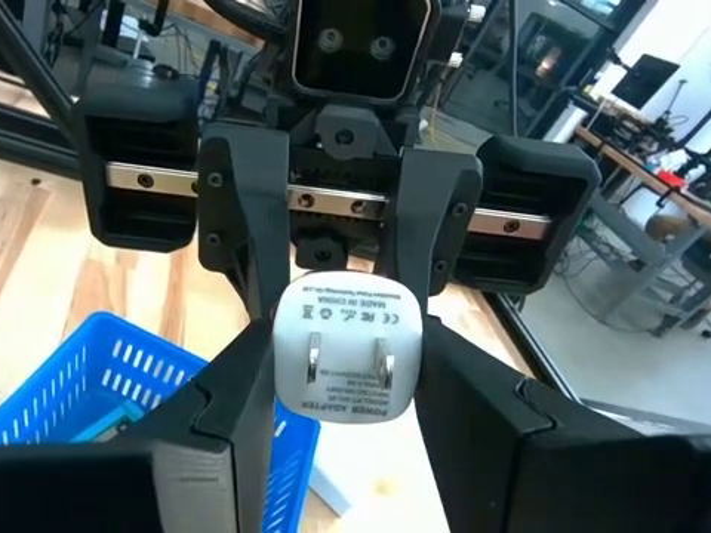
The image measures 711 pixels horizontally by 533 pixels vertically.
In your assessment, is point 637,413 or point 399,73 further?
point 637,413

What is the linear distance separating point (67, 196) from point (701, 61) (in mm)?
4631

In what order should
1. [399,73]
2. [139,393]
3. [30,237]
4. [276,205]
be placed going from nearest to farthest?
[276,205]
[399,73]
[139,393]
[30,237]

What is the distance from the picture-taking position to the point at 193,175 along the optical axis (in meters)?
0.172

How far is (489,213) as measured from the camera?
0.626 ft

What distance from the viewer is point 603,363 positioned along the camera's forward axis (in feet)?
8.764

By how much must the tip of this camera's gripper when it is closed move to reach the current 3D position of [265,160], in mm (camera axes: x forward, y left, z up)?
(43, 28, 51)

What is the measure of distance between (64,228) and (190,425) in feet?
1.330

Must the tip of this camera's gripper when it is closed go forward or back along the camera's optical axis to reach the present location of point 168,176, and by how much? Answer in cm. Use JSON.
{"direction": "forward", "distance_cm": 6.1}

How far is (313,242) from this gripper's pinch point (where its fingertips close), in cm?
9.0

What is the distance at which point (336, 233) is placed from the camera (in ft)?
0.638

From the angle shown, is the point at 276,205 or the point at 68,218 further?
the point at 68,218

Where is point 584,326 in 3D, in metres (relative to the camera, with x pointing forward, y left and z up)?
(2.940, -1.321, -0.347)

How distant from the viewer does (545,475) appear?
58mm

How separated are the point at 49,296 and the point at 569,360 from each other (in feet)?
8.409

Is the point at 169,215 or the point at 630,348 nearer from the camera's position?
the point at 169,215

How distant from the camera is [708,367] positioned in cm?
335.5

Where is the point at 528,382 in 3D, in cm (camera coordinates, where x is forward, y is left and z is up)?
(7.7, -2.6, -1.8)

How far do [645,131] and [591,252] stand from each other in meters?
0.974

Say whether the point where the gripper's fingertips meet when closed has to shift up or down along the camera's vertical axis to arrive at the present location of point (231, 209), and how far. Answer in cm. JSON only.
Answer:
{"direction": "up", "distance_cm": 3.7}

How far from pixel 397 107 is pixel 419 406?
0.126 meters

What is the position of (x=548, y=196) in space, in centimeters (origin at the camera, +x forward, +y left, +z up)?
(19.1, -7.3, 2.7)

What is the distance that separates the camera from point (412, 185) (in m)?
0.160

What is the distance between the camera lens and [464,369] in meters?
0.081

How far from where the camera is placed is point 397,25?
0.165m

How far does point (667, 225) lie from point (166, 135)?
3477mm

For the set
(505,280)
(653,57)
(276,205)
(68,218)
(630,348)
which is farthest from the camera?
(653,57)
